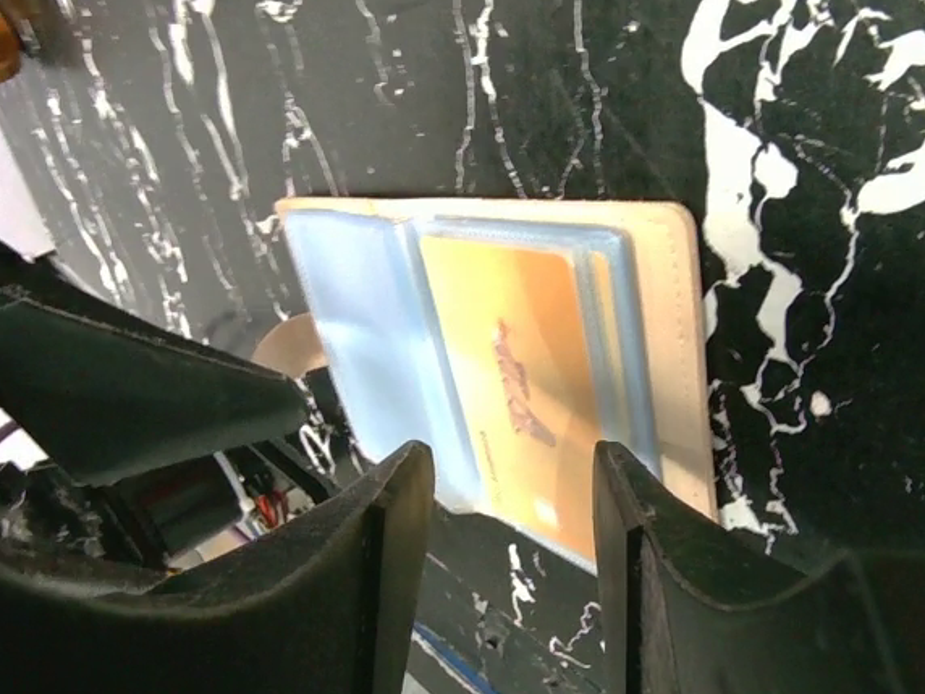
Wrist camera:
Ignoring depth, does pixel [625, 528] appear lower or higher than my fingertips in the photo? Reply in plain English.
In the photo, pixel [625, 528] appears lower than the fingertips.
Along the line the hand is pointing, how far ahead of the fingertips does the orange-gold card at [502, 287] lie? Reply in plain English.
Along the gripper's pointing direction, the orange-gold card at [502, 287] lies ahead of the fingertips by 3.9 centimetres.
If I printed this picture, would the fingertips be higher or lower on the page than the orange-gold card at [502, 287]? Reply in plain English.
In the picture, the fingertips appear lower than the orange-gold card at [502, 287].
